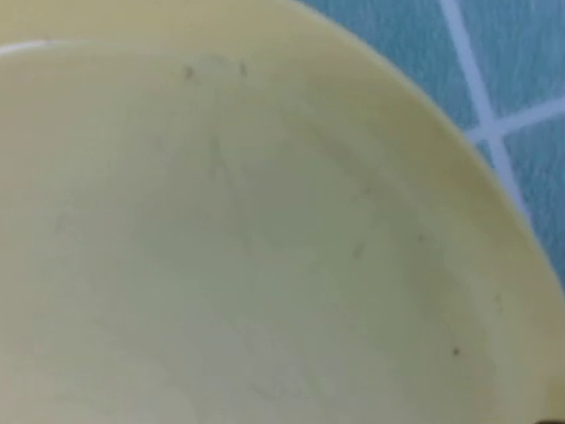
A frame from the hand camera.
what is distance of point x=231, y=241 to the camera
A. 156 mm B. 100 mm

A

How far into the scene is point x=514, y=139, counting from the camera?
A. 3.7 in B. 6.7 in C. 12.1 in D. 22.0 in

B

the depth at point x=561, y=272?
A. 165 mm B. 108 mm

A

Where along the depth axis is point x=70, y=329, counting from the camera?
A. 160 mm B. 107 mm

A

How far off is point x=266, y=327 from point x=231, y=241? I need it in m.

0.018 m.

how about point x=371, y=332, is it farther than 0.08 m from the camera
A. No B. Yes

B

